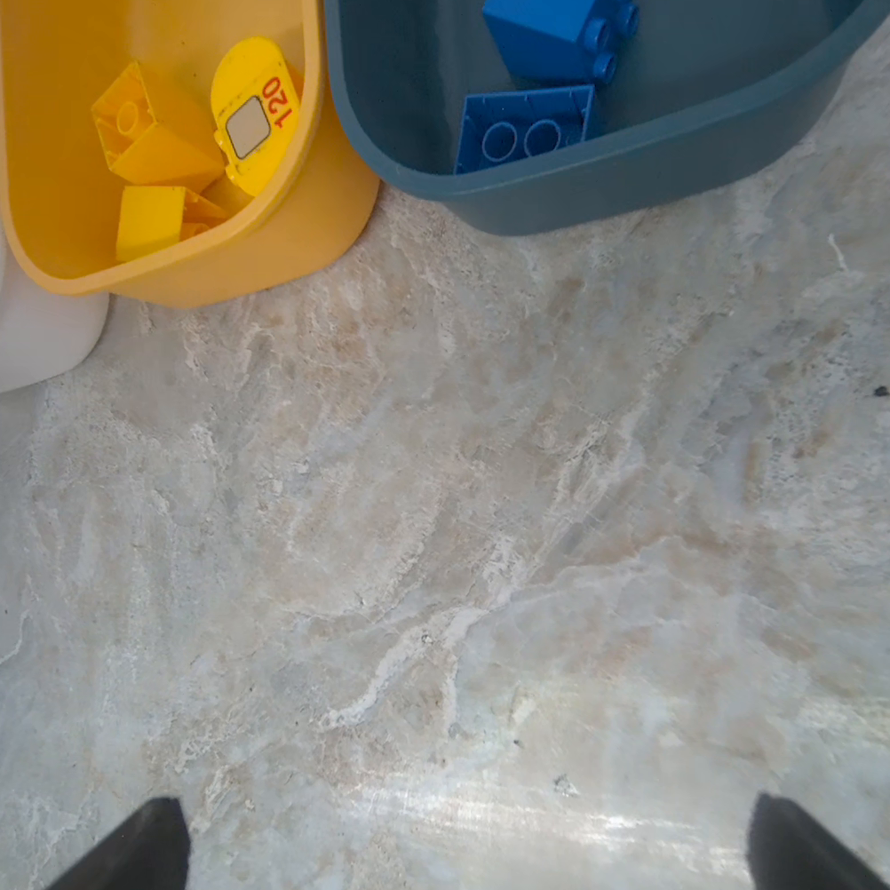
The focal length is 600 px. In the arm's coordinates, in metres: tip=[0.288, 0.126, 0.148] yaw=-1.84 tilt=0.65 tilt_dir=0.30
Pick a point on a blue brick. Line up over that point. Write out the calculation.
Blue brick: at (557, 8)
Spot straight below the gripper: (603, 659)
Offset right in the image ~ -0.003 m
Offset up in the image ~ 0.204 m
Image right, in the arm's axes = (cos(yaw), sin(yaw)) = (cos(-1.84), sin(-1.84)) = (-0.266, -0.964)
Image up, in the arm's axes = (-sin(yaw), cos(yaw)) = (0.964, -0.266)
Move = offset right * image right + offset up * image up = -0.003 * (-0.266, -0.964) + 0.204 * (0.964, -0.266) = (0.197, -0.051) m
Target = tip + move = (0.288, 0.126) + (0.197, -0.051) = (0.485, 0.075) m
Distance to move = sqrt(0.197**2 + (-0.051)**2) = 0.203 m
Lined up before the move (within 0.02 m)? 0.203 >= 0.02, so no
